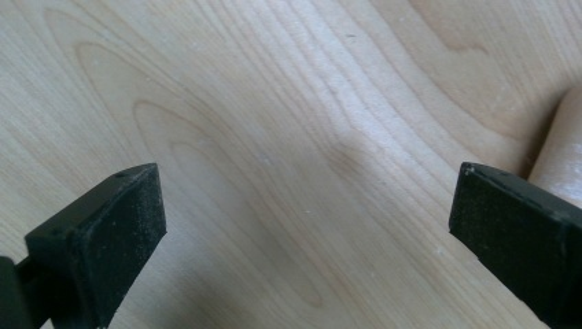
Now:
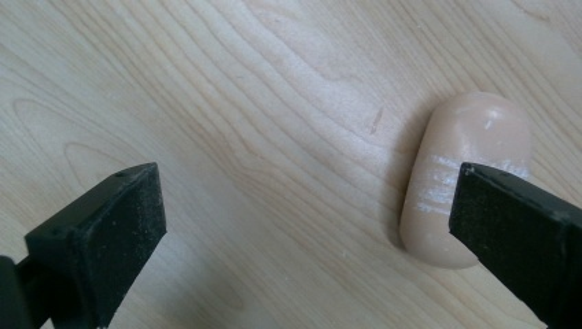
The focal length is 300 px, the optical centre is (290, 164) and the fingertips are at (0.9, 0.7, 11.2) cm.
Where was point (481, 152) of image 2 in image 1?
out of view
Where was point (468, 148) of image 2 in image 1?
out of view
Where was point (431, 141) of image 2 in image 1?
[572, 128]
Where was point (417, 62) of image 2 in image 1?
[553, 34]
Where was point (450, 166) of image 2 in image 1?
out of view
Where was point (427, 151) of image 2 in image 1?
[567, 139]
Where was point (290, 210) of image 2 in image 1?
[387, 198]
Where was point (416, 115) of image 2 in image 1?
[541, 98]
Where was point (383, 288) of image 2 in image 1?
[474, 290]
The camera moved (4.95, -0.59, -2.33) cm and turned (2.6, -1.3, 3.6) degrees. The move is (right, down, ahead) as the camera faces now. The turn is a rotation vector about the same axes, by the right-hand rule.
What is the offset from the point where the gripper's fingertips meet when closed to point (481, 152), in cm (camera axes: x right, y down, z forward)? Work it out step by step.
In image 1: out of view, so can't triangulate
Estimated depth: about 14.0 cm
Right of the camera = (x - centre x) * depth / focal length = (481 - 290) * 14.0 / 300 = 8.9 cm
Down from the camera = (y - centre y) * depth / focal length = (152 - 164) * 14.0 / 300 = -0.6 cm
Offset = (right, down, depth) - fingertips = (8.9, -0.6, 14.0) - (0.9, 0.7, 11.2) = (8.0, -1.3, 2.8) cm
Between the fingers? no
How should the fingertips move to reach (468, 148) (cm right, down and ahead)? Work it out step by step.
In image 1: out of view, so can't triangulate
Estimated depth: about 14.0 cm
Right of the camera = (x - centre x) * depth / focal length = (468 - 290) * 14.0 / 300 = 8.3 cm
Down from the camera = (y - centre y) * depth / focal length = (148 - 164) * 14.0 / 300 = -0.7 cm
Offset = (right, down, depth) - fingertips = (8.3, -0.7, 14.0) - (0.9, 0.7, 11.2) = (7.4, -1.4, 2.8) cm
Between the fingers? no
